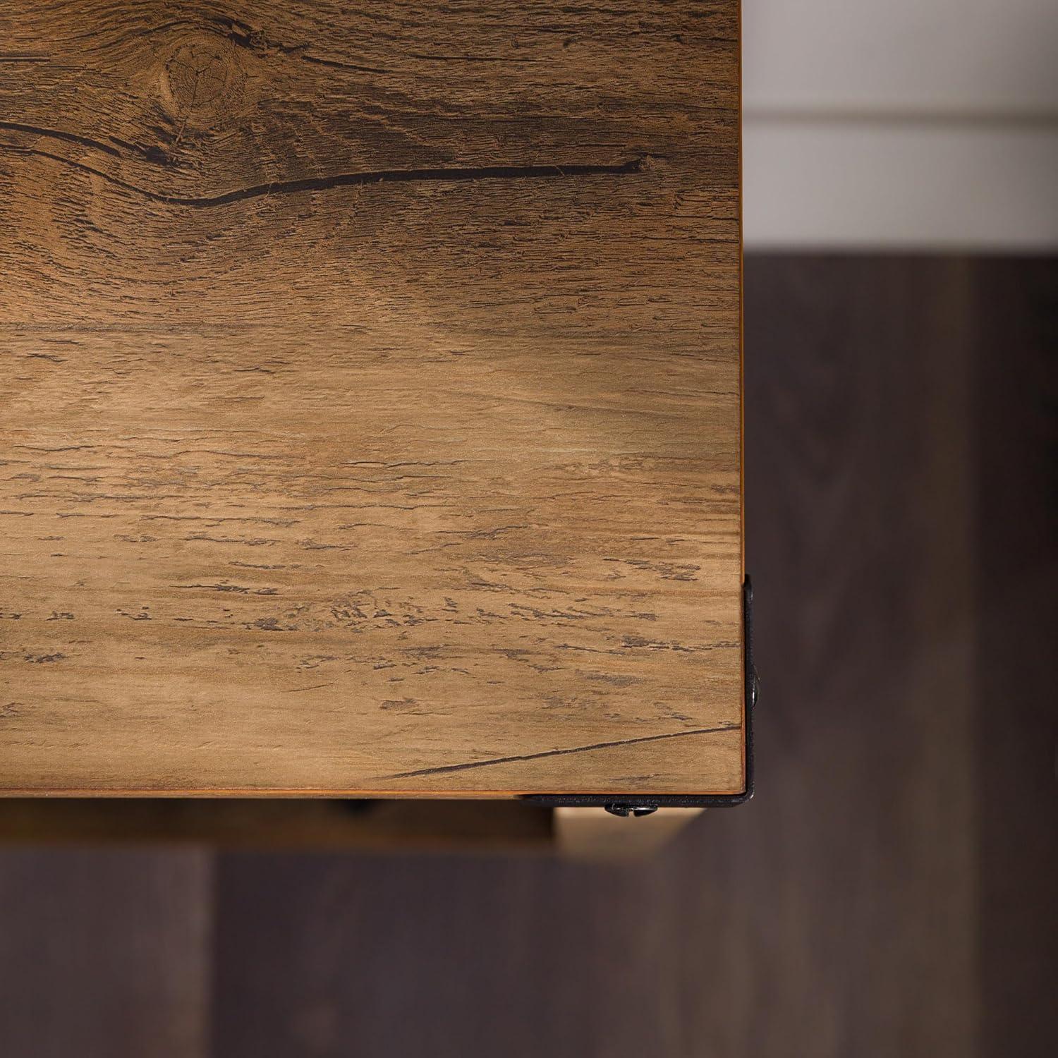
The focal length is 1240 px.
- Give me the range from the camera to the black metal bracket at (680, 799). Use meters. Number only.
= 0.311
